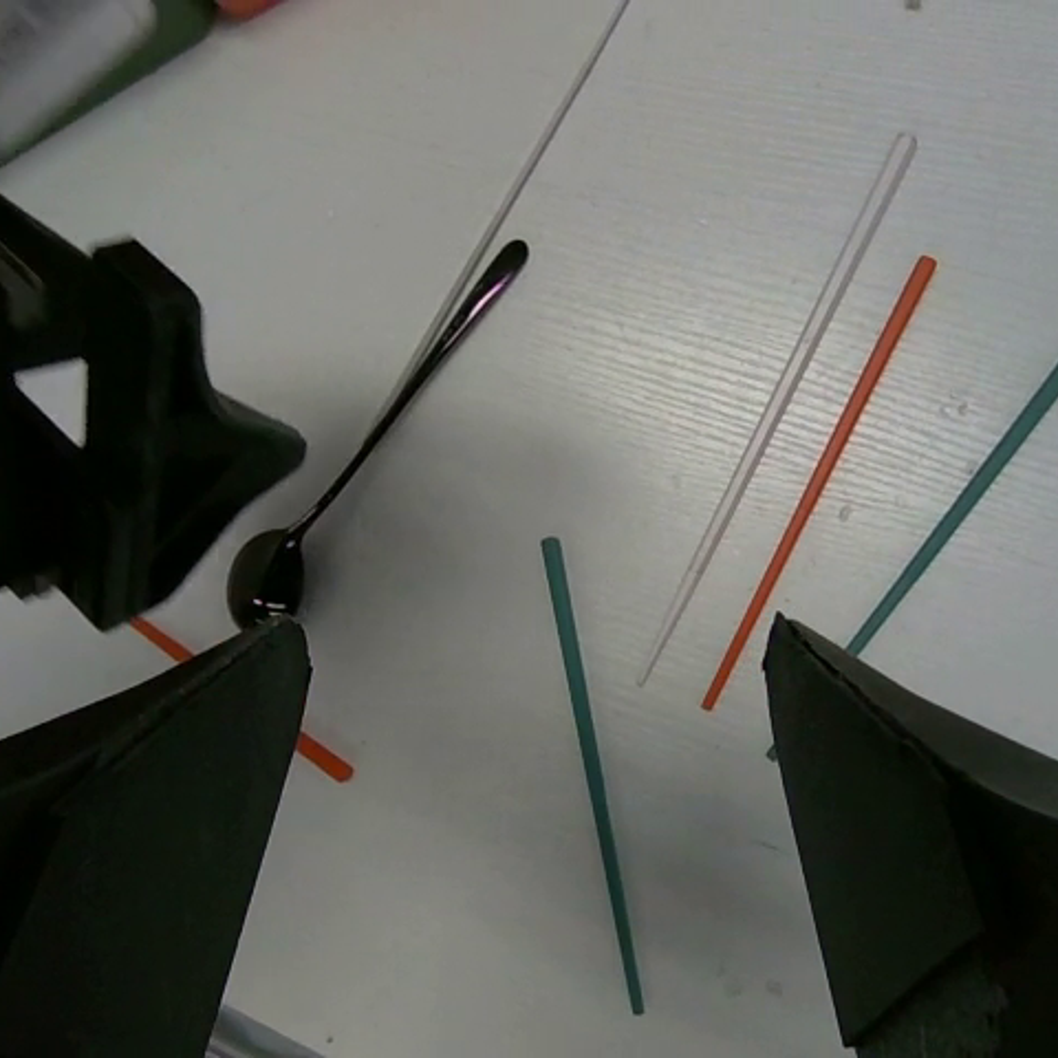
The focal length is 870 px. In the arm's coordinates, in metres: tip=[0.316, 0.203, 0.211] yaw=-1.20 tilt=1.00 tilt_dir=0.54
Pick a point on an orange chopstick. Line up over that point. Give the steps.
Orange chopstick: at (926, 265)
Where the gripper would land: (685, 630)
Error right in the image ≈ 0.092 m
Error up in the image ≈ 0.135 m
Image right, in the arm's axes = (cos(yaw), sin(yaw)) = (cos(-1.20), sin(-1.20)) = (0.362, -0.932)
Image up, in the arm's axes = (-sin(yaw), cos(yaw)) = (0.932, 0.362)
Move = error right * image right + error up * image up = 0.092 * (0.362, -0.932) + 0.135 * (0.932, 0.362) = (0.159, -0.037) m
Target = tip + move = (0.316, 0.203) + (0.159, -0.037) = (0.475, 0.166) m
Distance to move = sqrt(0.159^2 + (-0.037)^2) = 0.163 m
Already lined up (within 0.02 m)? 0.163 >= 0.02, so no
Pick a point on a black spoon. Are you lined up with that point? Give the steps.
Black spoon: at (265, 578)
Where the gripper would land: (685, 630)
Error right in the image ≈ -0.179 m
Error up in the image ≈ 0.020 m
Image right, in the arm's axes = (cos(yaw), sin(yaw)) = (cos(-1.20), sin(-1.20)) = (0.362, -0.932)
Image up, in the arm's axes = (-sin(yaw), cos(yaw)) = (0.932, 0.362)
Move = error right * image right + error up * image up = -0.179 * (0.362, -0.932) + 0.020 * (0.932, 0.362) = (-0.046, 0.174) m
Target = tip + move = (0.316, 0.203) + (-0.046, 0.174) = (0.270, 0.377) m
Distance to move = sqrt((-0.046)^2 + 0.174^2) = 0.180 m
Lined up (within 0.02 m)? 0.180 >= 0.02, so no
